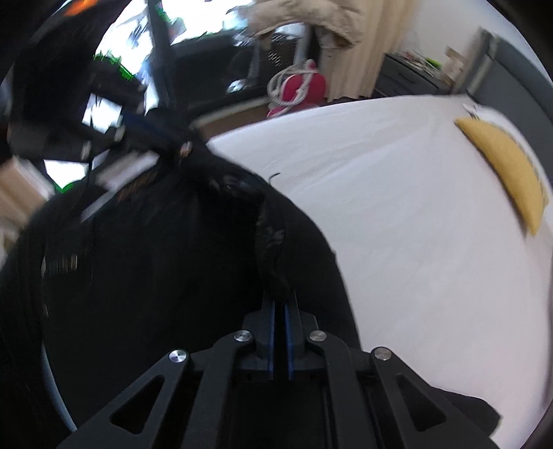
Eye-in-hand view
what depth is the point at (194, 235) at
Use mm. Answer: About 152 mm
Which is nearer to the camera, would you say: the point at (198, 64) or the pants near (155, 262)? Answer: The pants near (155, 262)
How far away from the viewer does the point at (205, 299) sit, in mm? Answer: About 134 mm
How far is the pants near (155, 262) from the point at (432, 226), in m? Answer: About 0.321 m
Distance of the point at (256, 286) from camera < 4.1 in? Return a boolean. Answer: False
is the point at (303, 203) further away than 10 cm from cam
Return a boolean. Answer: True
